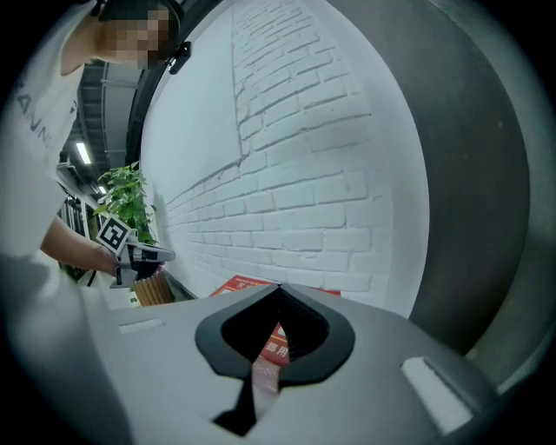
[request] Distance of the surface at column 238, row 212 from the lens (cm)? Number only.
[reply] 46.2
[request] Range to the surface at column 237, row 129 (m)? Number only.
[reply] 0.388
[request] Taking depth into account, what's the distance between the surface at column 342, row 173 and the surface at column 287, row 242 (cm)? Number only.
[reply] 23.3
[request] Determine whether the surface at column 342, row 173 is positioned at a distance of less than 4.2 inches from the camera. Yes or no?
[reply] no
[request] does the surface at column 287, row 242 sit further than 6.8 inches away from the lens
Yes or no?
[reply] yes
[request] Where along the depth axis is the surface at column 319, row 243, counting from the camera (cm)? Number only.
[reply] 33.0
